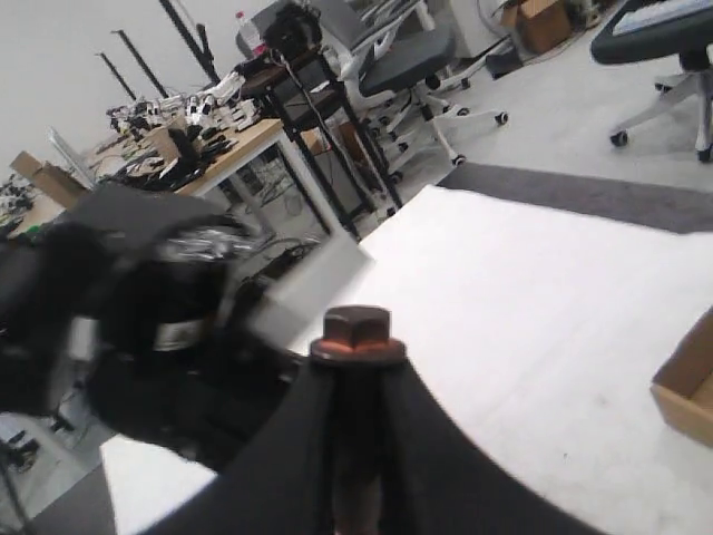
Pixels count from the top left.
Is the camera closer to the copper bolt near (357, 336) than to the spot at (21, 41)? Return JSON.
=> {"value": true}
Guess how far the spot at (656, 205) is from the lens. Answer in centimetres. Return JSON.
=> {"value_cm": 57.7}
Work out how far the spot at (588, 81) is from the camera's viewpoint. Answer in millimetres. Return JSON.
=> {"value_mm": 2563}
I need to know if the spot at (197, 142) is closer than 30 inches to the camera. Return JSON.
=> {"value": false}
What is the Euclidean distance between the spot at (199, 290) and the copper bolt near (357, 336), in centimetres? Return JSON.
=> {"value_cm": 14.6}
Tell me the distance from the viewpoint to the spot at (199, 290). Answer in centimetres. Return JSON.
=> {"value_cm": 23.5}
